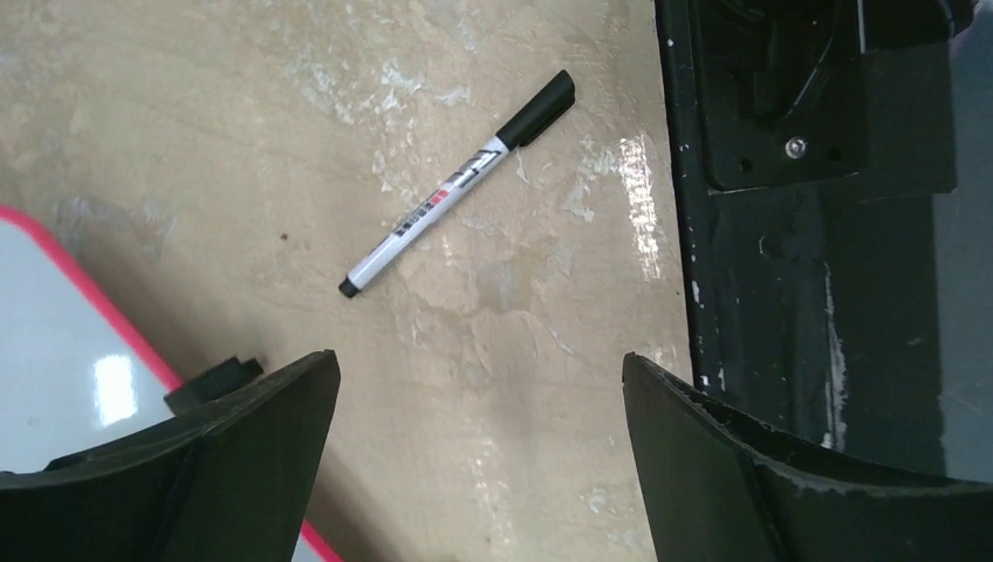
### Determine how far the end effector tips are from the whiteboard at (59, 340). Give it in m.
approx 0.176 m

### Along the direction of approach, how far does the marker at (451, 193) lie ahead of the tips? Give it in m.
Close to 0.101 m.

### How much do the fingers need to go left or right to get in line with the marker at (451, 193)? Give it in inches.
That's 0.6 in to the left.

